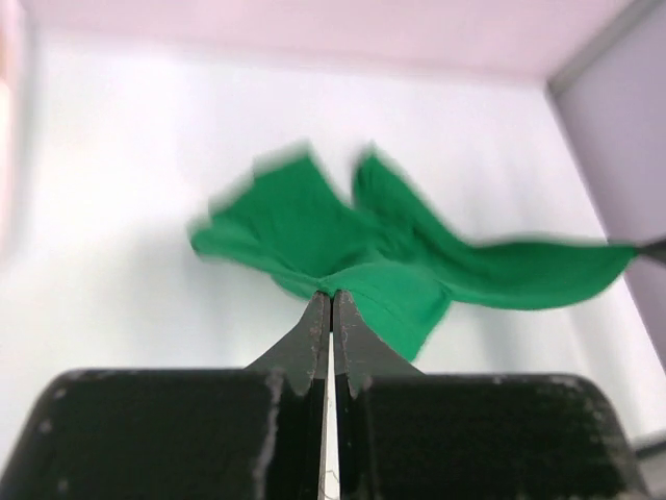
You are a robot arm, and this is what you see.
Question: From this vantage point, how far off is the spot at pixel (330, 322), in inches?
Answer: 4.5 in

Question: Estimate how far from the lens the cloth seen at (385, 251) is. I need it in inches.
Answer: 23.8 in

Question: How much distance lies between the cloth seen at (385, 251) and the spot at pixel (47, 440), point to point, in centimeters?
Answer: 58.2 cm

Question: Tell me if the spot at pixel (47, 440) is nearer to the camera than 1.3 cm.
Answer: no

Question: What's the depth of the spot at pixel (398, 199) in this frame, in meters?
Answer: 0.638 m

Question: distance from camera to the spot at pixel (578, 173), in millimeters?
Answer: 836 mm

